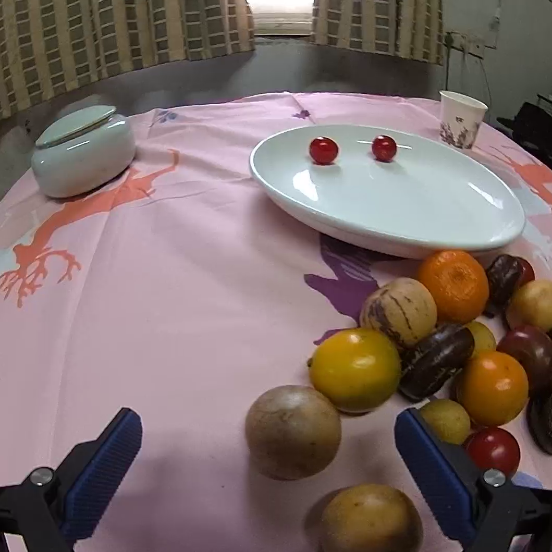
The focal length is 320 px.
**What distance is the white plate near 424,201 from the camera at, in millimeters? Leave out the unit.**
259

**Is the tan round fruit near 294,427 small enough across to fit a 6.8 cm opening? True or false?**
True.

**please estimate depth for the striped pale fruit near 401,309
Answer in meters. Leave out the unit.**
0.14

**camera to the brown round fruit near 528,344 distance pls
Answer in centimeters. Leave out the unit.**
13

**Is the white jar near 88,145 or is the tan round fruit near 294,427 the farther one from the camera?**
white jar

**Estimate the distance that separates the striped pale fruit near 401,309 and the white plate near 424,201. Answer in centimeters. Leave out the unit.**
18

